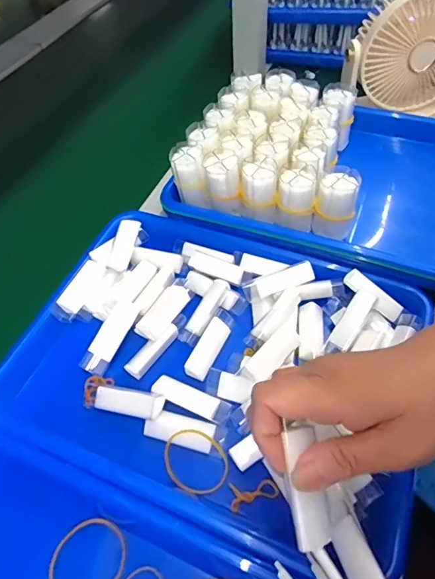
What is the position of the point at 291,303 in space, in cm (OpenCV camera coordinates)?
(6.8, 1.2, 40.0)

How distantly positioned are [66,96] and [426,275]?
607 millimetres

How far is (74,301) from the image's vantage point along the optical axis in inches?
16.34

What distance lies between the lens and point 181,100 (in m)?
0.694

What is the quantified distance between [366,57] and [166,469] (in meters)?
0.487

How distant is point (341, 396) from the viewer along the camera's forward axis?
219 millimetres

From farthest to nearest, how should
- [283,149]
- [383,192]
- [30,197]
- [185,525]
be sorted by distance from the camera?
[30,197]
[383,192]
[283,149]
[185,525]

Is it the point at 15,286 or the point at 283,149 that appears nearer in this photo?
the point at 283,149

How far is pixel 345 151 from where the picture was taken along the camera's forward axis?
0.531 m

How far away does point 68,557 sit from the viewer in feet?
1.082

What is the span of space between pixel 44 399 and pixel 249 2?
0.553 metres

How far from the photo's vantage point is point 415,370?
22.4 cm

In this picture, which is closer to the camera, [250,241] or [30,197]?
[250,241]

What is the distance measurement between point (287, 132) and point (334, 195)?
9.9cm

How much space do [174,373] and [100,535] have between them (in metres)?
0.128

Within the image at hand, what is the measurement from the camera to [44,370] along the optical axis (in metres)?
0.386

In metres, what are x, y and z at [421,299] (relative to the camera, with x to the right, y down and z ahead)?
(0.182, 0.007, 0.391)

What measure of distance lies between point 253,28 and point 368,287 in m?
0.432

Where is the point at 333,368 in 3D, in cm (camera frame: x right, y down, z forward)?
(6.1, 4.1, 23.2)

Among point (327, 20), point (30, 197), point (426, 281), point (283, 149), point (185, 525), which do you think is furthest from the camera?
point (30, 197)

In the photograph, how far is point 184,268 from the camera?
449 millimetres

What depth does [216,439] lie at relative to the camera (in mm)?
348
